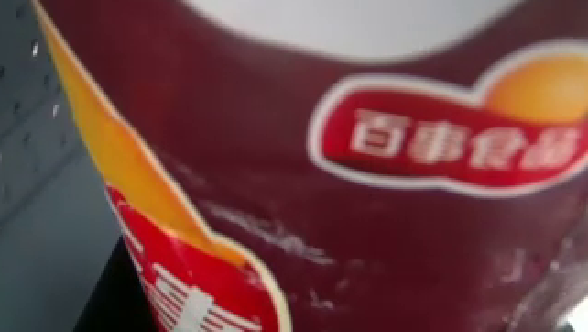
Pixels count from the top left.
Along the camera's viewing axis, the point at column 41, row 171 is 34.5 cm out.
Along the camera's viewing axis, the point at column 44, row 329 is 29.7 cm out.
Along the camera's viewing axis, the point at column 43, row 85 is 32.5 cm out.
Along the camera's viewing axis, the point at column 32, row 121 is 32.5 cm out.
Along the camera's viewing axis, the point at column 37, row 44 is 30.9 cm out.
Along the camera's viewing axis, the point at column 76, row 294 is 31.3 cm out.
